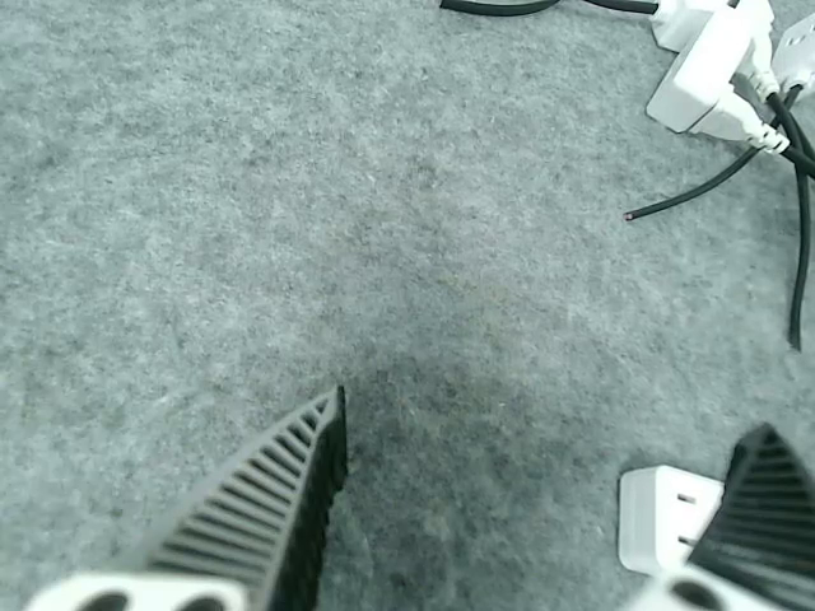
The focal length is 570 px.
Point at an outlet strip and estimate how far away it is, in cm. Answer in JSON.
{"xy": [669, 516], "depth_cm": 16.5}
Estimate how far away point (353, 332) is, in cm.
18.0
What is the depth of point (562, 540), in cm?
17.3
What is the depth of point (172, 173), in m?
0.185
